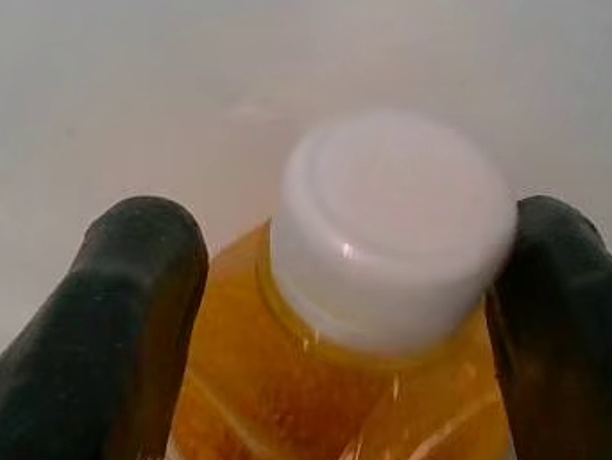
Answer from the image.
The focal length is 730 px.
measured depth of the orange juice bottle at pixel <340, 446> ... 99 millimeters
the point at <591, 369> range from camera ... 71 millimeters
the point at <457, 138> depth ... 95 millimeters
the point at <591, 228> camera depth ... 94 millimeters
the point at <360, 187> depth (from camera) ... 86 millimeters
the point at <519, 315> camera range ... 88 millimeters
